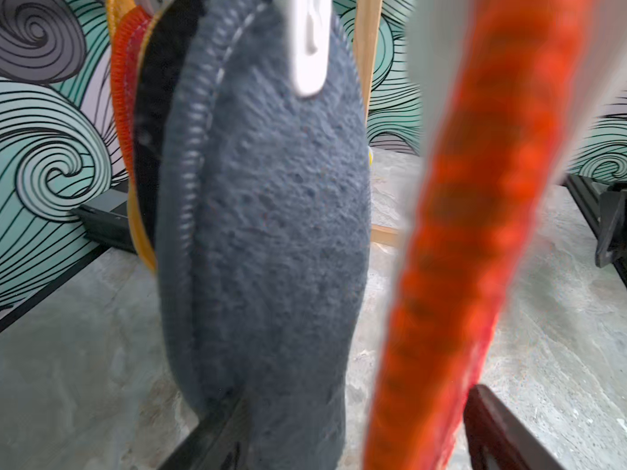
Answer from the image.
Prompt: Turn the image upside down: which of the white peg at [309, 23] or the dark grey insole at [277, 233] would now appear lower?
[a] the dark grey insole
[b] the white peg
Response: [b] the white peg

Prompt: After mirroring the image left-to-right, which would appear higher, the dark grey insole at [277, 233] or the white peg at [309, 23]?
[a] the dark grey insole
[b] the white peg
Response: [b] the white peg

